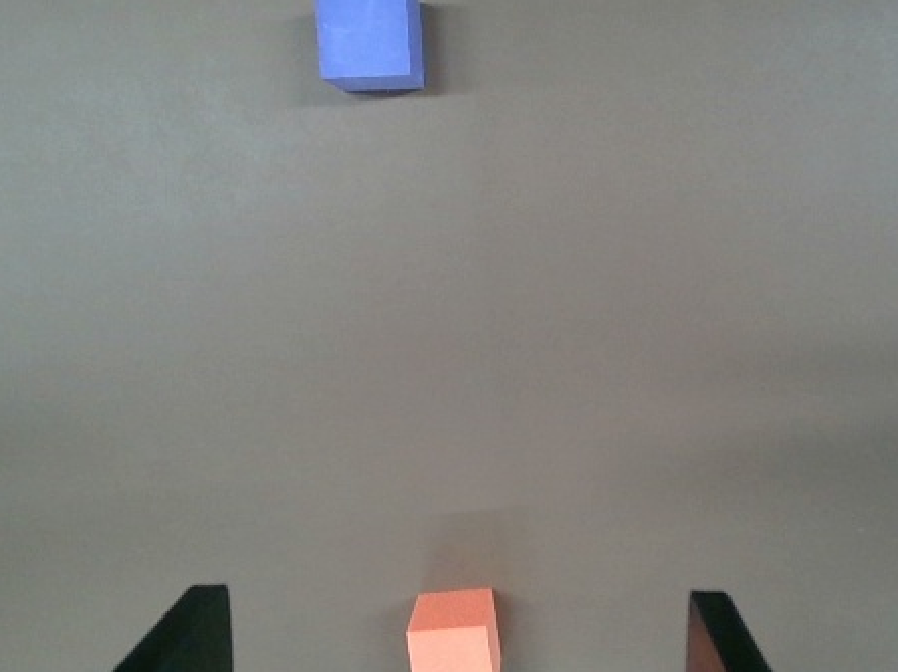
- depth of the orange block at <453, 646>
Reply in plain English.
- It's roughly 57.3 cm from the lens.
- the purple block at <364, 35> less than 30 cm from the end effector fingertips
Write 1 for yes and 0 for no.
- 0
- For alignment with the orange block at <453, 646>, would you move the gripper left or right? Reply in plain English.
- Left, that's it.
- As the gripper's camera sees it, which way, up or down, to aim at the orange block at <453, 646>? Reply in plain English.
- I'd say down.
